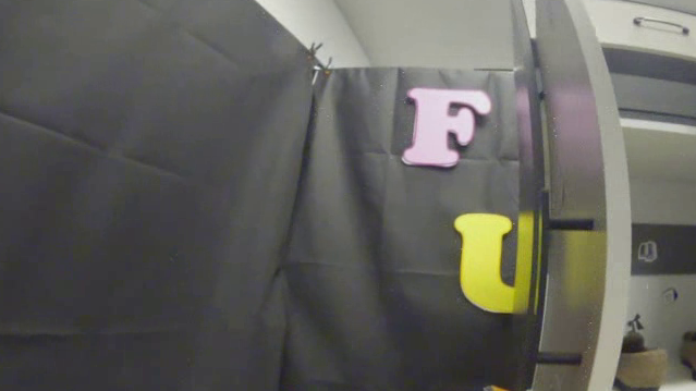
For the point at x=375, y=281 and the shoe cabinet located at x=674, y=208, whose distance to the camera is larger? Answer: The point at x=375, y=281 is the farther one.
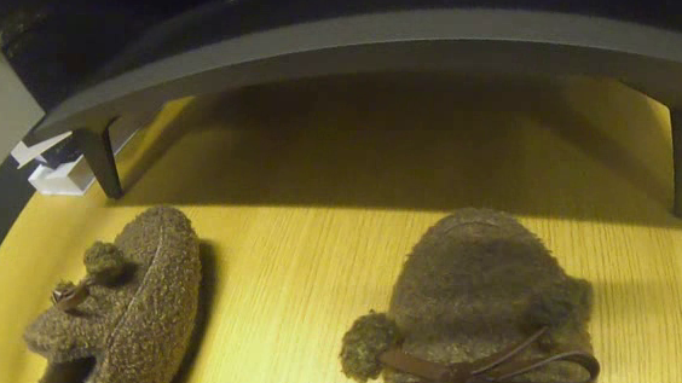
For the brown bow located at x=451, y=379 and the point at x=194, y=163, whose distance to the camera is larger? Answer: The point at x=194, y=163 is the farther one.
